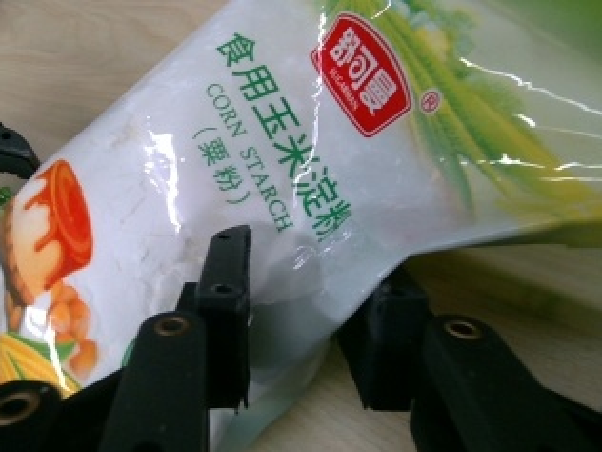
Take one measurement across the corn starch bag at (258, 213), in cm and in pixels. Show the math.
True size ≈ 15.0 cm
Opposite edges: (0, 340), (585, 53)
Apparent size = sqrt((585 - 0)^2 + (340 - 53)^2) = 652 px
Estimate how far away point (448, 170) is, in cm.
7.8
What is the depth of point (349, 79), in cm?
10.2
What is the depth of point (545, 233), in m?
0.086
